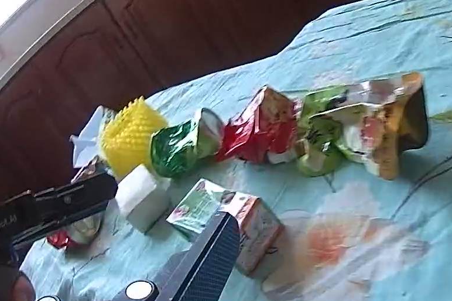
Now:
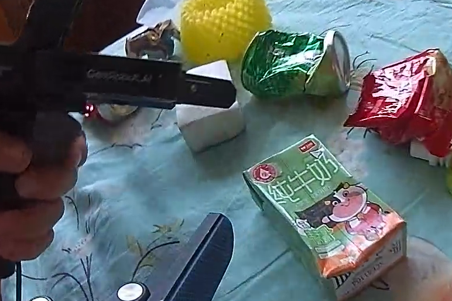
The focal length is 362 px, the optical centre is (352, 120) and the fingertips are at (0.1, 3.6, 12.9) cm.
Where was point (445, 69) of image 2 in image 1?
[272, 96]
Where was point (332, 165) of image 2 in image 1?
[215, 189]
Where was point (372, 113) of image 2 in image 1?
[231, 147]
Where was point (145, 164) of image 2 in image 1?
[116, 257]
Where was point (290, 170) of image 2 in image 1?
[192, 205]
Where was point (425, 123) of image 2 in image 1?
[264, 136]
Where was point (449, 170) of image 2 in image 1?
[297, 159]
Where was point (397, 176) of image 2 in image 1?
[269, 181]
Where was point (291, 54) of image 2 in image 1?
[182, 138]
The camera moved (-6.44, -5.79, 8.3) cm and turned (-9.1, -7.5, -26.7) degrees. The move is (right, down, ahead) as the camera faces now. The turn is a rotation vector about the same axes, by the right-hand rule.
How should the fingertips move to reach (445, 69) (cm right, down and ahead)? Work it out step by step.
Same point in image 1: (272, 96)
Lens distortion: small
Without the rotation = (272, 96) rotated by (9.1, 7.5, 26.7) degrees = (350, 17)
Disparity in x = 350 − 445 = -95 px
Pixels from centre = 350 − 352 = -2 px
Depth = (focal length × move right − pixels from centre × move ahead) ÷ disparity = (362 × (-6.44) − (-2) × 8.3) ÷ (-95) = (-2331.28 − (-16.6)) ÷ (-95) = -2314.68 ÷ (-95) = 24.4 cm
Right of the camera ≈ 6.5 cm
Down from the camera ≈ -3.5 cm
From the fingertips = (right, down, depth) − fingertips = (6.5, -3.5, 24.4) − (0.1, 3.6, 12.9) = (6.4, -7.1, 11.5) cm
Would the fingertips close on that exact spot? no
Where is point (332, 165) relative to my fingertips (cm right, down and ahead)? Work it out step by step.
Same point in image 1: (215, 189)
Lens distortion: noticeable, but triangulation still works here
Without the rotation = (215, 189) rotated by (9.1, 7.5, 26.7) degrees = (263, 76)
Disparity in y = 76 − 165 = -89 px
Pixels from centre = 76 − 120 = -44 px
Depth = (focal length × move down − pixels from centre × move ahead) ÷ disparity = (362 × (-5.79) − (-44) × 8.3) ÷ (-89) = (-2095.98 − (-365.2)) ÷ (-89) = -1730.78 ÷ (-89) = 19.4 cm
Right of the camera = (x − centre x) × depth ÷ focal length = (332 − 352) × 19.4 ÷ 362 = -1.1 cm
Down from the camera = (y − centre y) × depth ÷ focal length = (165 − 120) × 19.4 ÷ 362 = 2.4 cm
From the fingertips = (right, down, depth) − fingertips = (-1.1, 2.4, 19.4) − (0.1, 3.6, 12.9) = (-1.2, -1.2, 6.5) cm
Would the fingertips close on that exact spot? no
